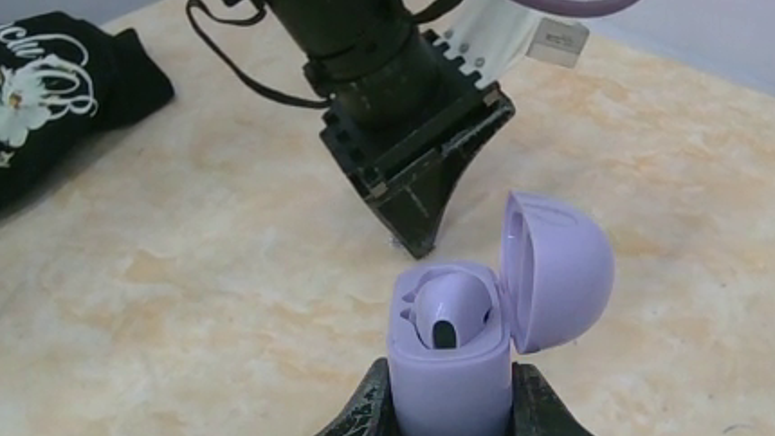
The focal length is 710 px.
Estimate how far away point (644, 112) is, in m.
0.60
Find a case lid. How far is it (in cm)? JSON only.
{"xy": [552, 272], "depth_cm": 10.9}
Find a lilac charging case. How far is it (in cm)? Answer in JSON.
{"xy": [447, 400], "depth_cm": 10.9}
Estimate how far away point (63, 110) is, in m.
0.52
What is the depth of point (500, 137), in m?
0.56
